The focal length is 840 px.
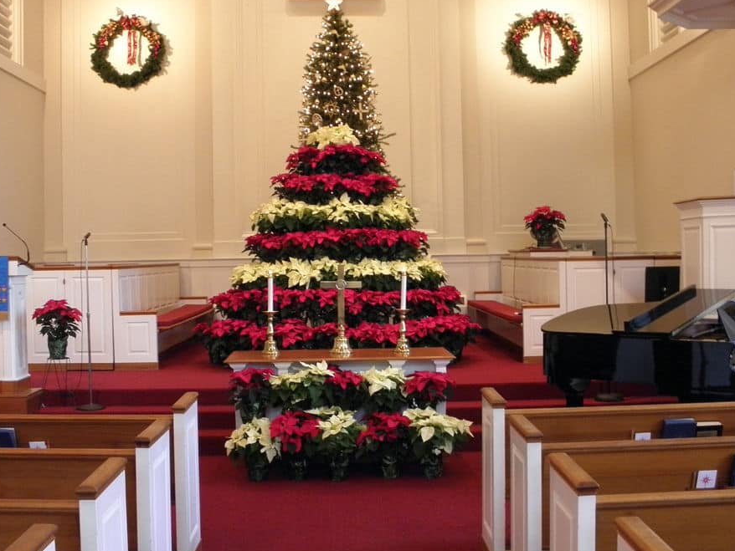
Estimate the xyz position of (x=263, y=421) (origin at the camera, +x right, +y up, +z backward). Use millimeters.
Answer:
(-656, -920, -5257)

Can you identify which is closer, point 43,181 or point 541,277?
point 541,277

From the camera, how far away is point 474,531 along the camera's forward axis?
14.3 ft

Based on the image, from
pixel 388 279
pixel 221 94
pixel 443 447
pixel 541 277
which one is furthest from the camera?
pixel 221 94

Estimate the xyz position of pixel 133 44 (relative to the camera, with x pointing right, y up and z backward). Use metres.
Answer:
(-3.19, 3.15, -11.35)

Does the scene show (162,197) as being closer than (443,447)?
No

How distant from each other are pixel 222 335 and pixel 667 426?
4.11m

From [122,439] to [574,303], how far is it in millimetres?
5697

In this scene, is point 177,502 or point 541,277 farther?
point 541,277

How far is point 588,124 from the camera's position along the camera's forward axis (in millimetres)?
11715

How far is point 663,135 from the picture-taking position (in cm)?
1051

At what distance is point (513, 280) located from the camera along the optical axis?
10684 mm

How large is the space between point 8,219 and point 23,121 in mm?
1416

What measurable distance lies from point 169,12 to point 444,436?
27.8ft

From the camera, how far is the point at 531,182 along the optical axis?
11696 mm

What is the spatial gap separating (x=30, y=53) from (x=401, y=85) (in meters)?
4.95

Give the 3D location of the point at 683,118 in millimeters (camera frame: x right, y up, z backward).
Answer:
(3639, 1816, -9872)

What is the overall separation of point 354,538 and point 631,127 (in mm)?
8912

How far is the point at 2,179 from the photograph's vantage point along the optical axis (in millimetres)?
9928

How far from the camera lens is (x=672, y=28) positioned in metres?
10.1

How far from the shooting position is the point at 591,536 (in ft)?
8.39

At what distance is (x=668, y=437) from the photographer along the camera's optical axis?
372 cm

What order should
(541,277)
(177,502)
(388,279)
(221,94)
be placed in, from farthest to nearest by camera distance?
(221,94) > (541,277) > (388,279) > (177,502)
